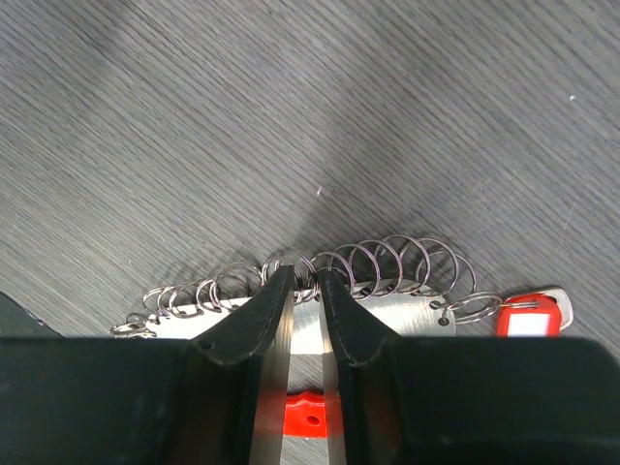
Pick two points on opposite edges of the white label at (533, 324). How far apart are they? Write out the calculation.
Real size ≈ 1.4 cm
Endpoints: (509, 324), (548, 324)
Size in pixels = 548 − 509 = 39 px
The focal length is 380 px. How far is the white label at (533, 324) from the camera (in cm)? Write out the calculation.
Distance = focal length × real size ÷ size in pixels = 380 × 1.4 ÷ 39 = 13.6 cm
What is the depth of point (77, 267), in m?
0.19
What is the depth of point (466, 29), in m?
0.11
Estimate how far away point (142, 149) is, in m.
0.15
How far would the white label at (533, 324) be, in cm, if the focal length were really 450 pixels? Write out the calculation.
Distance = focal length × real size ÷ size in pixels = 450 × 1.4 ÷ 39 = 16.2 cm
